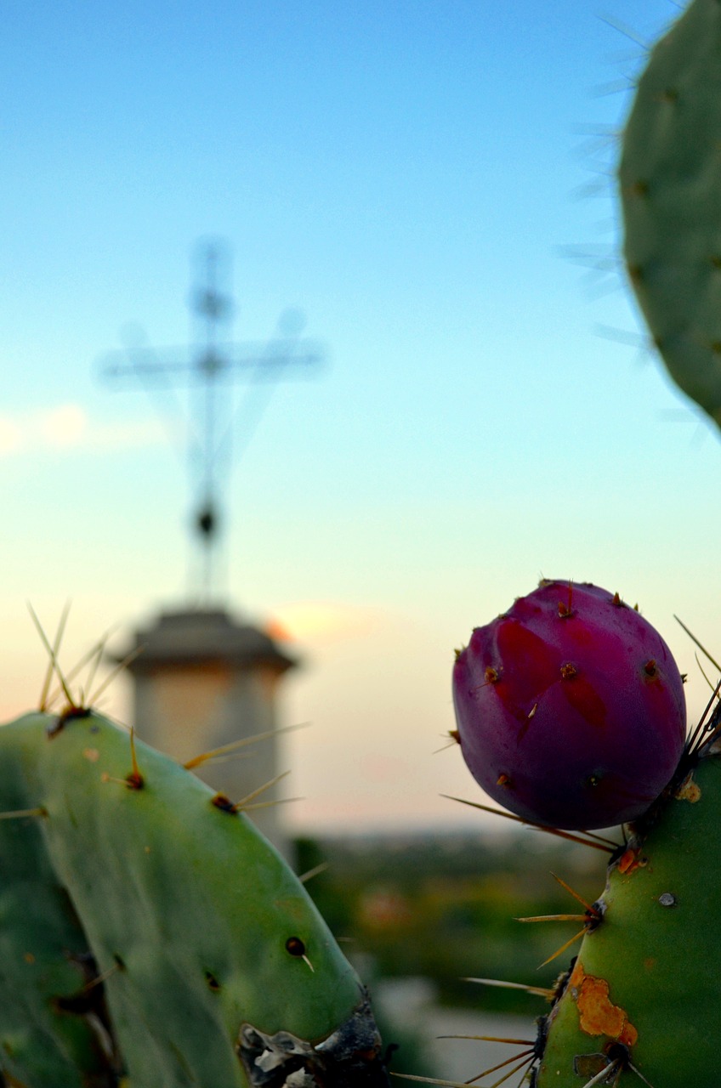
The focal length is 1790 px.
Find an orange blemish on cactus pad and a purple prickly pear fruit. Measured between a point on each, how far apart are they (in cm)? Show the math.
Orange blemish on cactus pad: at (599, 1007), depth ~ 43.0 cm
Purple prickly pear fruit: at (570, 707), depth ~ 42.2 cm
Offset across the image ~ 7.3 cm
Depth offset = 43.0 - 42.2 = 0.8 cm
Straight-line distance = sqrt(offset across the image**2 + depth offset**2) = sqrt(7.3**2 + 0.8**2) = 7.3 cm
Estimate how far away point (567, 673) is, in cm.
42.2
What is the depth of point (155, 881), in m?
0.51
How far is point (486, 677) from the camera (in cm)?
42.8
